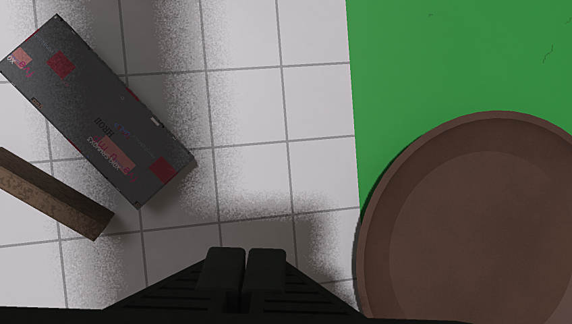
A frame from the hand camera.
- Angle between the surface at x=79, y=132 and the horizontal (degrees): 0
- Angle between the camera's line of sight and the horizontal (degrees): 79
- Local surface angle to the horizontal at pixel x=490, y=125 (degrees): 34
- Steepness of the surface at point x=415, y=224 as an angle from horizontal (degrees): 0
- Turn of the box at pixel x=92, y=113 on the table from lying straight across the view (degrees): 47
